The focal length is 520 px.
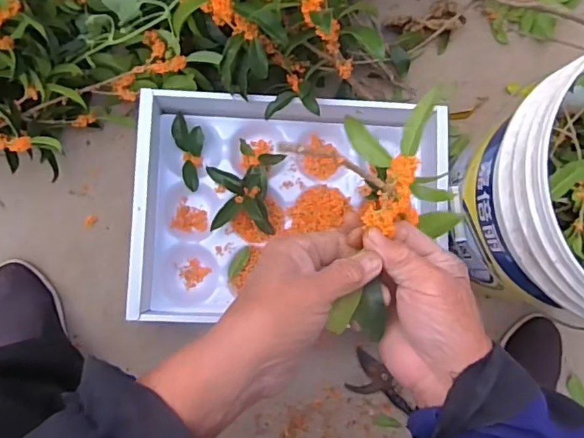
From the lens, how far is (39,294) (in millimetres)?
774

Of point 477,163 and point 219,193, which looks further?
point 219,193

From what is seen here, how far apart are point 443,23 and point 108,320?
0.721 meters

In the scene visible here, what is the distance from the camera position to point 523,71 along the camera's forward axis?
3.167 feet

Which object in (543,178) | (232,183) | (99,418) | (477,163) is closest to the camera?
(99,418)

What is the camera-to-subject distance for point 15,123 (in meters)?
0.709

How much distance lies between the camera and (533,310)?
833 millimetres

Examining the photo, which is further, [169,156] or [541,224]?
[169,156]

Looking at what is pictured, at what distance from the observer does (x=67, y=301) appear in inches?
31.87

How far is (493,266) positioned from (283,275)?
17.40 inches

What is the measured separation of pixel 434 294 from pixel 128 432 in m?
0.197

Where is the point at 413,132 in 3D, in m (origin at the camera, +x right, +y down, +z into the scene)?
(0.096, -0.068, 0.410)

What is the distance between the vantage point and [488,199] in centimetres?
63.6

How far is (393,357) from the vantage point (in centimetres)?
35.6

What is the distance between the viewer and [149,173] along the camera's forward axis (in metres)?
0.744

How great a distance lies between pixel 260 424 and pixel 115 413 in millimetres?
583

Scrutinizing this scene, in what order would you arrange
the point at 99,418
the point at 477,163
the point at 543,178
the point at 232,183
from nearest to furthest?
the point at 99,418
the point at 543,178
the point at 477,163
the point at 232,183

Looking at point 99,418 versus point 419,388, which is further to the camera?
point 419,388

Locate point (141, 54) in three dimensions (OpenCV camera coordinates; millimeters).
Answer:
(-225, -245, 776)

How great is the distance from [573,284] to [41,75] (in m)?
0.694

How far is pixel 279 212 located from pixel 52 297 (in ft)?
1.203

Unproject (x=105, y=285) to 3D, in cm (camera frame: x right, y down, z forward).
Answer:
(-29.6, 10.6, 82.8)

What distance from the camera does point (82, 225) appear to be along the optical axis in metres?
0.824
